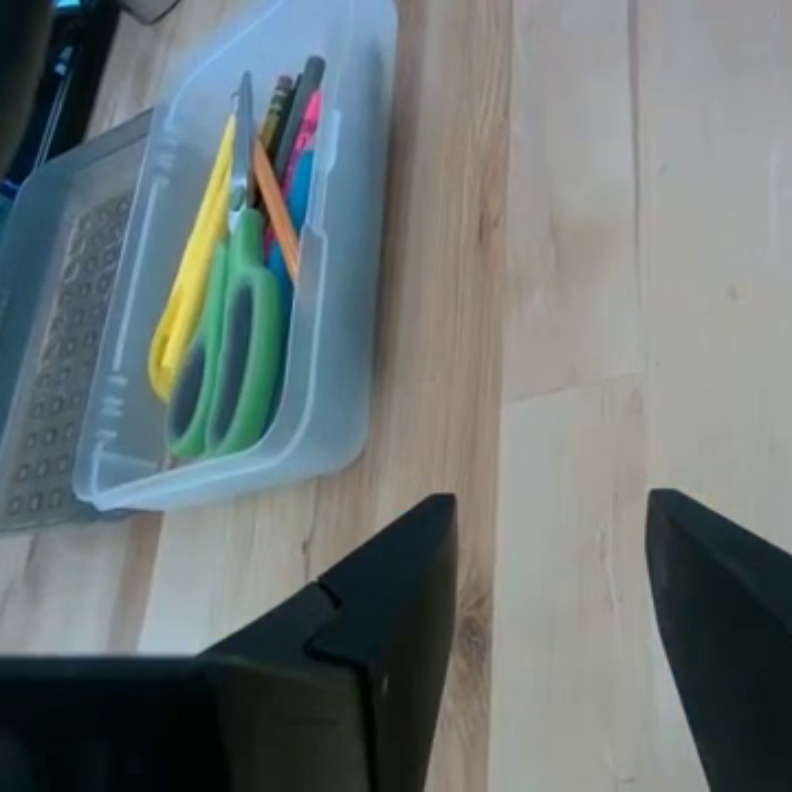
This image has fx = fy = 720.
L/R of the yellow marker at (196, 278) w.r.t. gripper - left
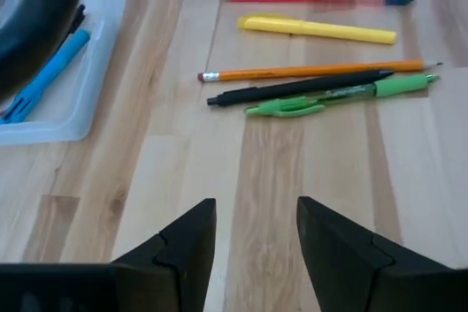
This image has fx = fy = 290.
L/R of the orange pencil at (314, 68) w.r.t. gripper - right
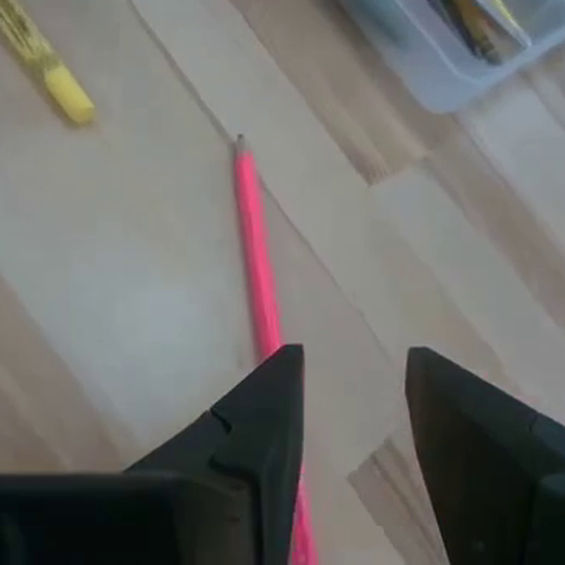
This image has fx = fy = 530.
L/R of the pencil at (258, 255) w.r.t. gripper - left
